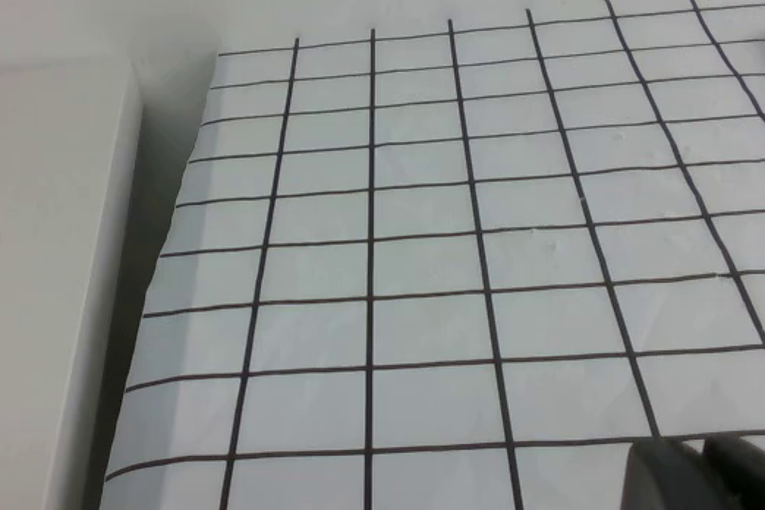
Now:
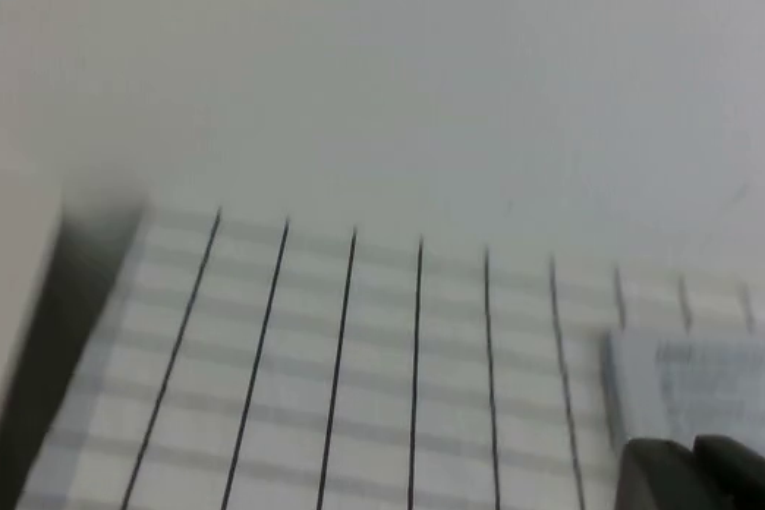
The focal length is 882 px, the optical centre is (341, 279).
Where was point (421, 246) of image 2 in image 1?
[530, 18]
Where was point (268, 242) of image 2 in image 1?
[356, 56]
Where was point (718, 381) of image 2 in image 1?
out of view
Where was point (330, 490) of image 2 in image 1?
[487, 238]
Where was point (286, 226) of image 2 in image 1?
[372, 36]
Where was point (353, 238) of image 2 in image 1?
[450, 29]
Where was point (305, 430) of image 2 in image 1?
[442, 195]
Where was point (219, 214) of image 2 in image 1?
[297, 43]
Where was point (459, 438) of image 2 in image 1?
[632, 163]
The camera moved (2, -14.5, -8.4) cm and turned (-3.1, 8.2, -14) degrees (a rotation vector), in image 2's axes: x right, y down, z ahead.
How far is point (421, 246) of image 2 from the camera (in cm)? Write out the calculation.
In image 1: (530, 18)
Lens distortion: small
Without the rotation = (530, 18) rotated by (3.1, -8.2, 14) degrees = (466, 11)
Parallax in y = 11 - 246 = -235 px
Pixels from centre = 11 - 279 = -268 px
Depth = (focal length × move down - pixels from centre × move ahead) / parallax = (882 × (-14.5) - (-268) × (-8.4)) / (-235) = (-12789 - 2251.2) / (-235) = -15040.2 / (-235) = 64.0 cm
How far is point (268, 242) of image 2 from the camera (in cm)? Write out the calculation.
In image 1: (356, 56)
Lens distortion: small
Without the rotation = (356, 56) rotated by (3.1, -8.2, 14) degrees = (290, -1)
Parallax in y = -1 - 242 = -243 px
Pixels from centre = -1 - 279 = -280 px
Depth = (focal length × move down - pixels from centre × move ahead) / parallax = (882 × (-14.5) - (-280) × (-8.4)) / (-243) = (-12789 - 2352) / (-243) = -15141 / (-243) = 62.3 cm
